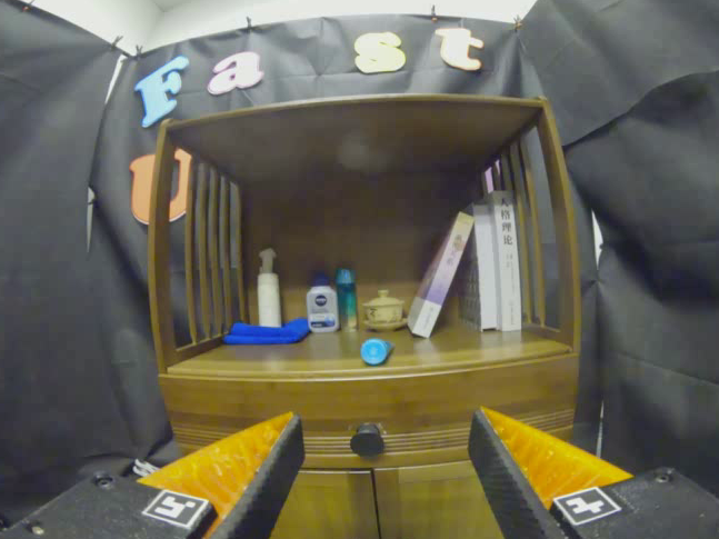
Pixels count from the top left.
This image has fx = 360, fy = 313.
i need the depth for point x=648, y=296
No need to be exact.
It's about 81 cm away.
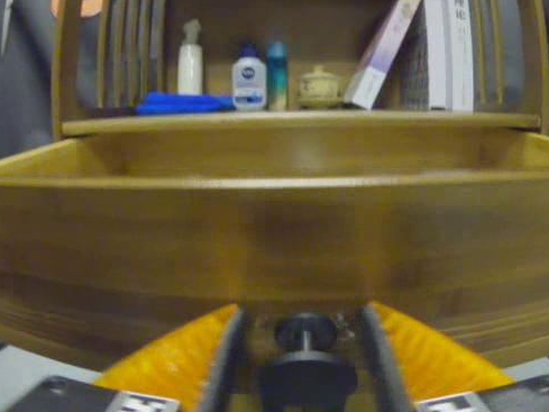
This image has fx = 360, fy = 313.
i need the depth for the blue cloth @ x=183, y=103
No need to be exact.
It's about 54 cm away.
